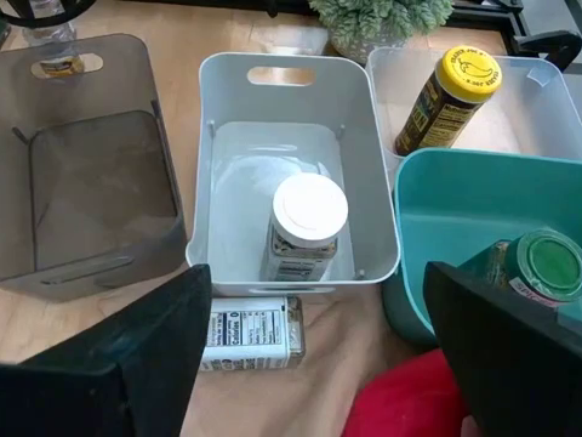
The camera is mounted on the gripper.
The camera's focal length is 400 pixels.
[request] Sliding the green-lidded jar at (546, 270) straight sideways in the image until it meets the yellow-lidded jar at (448, 98), which direction would it travel: left or right?
(A) left
(B) right
[reply] (A) left
[request] Which of the green-lidded jar at (546, 270) or the yellow-lidded jar at (448, 98) would a right-to-left scan of the image pass over first?
(A) the green-lidded jar
(B) the yellow-lidded jar
[reply] (A) the green-lidded jar
[request] Which of the image's two halves, right or left, should you print if you want the part of the teal bin at (460, 193) in the print?
(A) left
(B) right
[reply] (B) right
[request] If you slide a card upward over the picture from the bottom, which of the white-lidded jar at (307, 227) or the yellow-lidded jar at (448, 98) disappears sooner?
(A) the yellow-lidded jar
(B) the white-lidded jar
[reply] (B) the white-lidded jar
